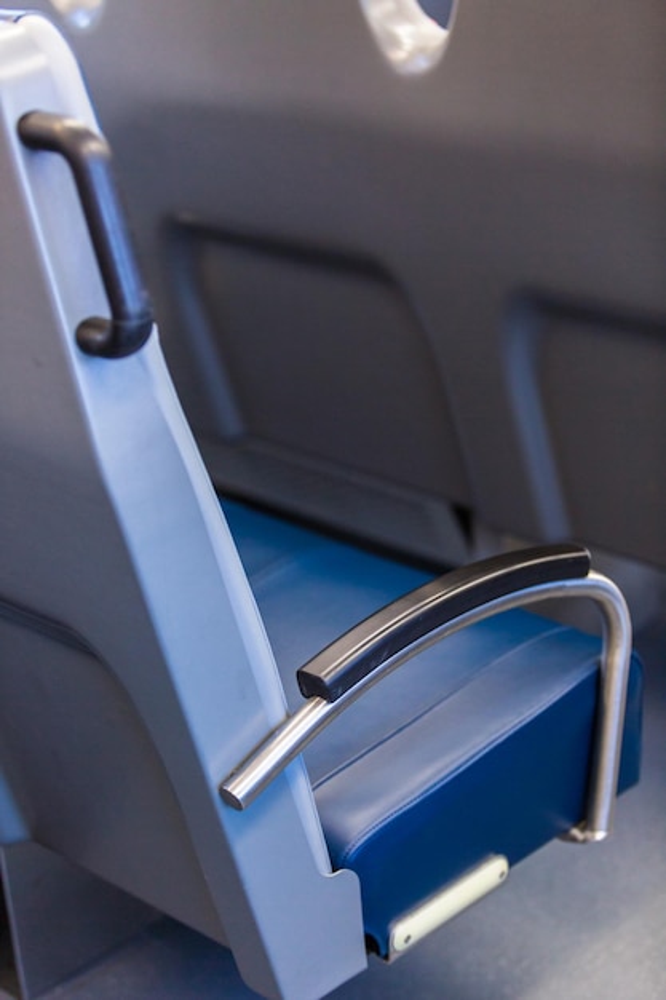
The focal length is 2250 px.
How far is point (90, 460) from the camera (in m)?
1.936
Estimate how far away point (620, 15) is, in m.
2.615
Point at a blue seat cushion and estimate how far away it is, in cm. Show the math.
Position in the image: (432, 722)
Endpoints: (224, 502), (543, 841)
Size in pixels = √((543 − 224)² + (841 − 502)²) = 465 px
Physical size ≈ 49.1 cm
Depth = focal length × physical size / size in pixels = 2250 × 49.1 / 465 = 237.6 cm
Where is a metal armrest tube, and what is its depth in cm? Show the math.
Position in the image: (607, 703)
Endpoints: (221, 786), (626, 671)
Size in pixels = √((626 − 221)² + (786 − 671)²) = 421 px
Physical size ≈ 44.2 cm
Depth = focal length × physical size / size in pixels = 2250 × 44.2 / 421 = 236.2 cm
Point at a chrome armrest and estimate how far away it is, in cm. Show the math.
Position in the image: (430, 628)
Endpoints: (222, 781), (628, 622)
Size in pixels = √((628 − 222)² + (781 − 622)²) = 436 px
Physical size ≈ 42.3 cm
Depth = focal length × physical size / size in pixels = 2250 × 42.3 / 436 = 218.3 cm
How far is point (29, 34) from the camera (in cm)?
183.4
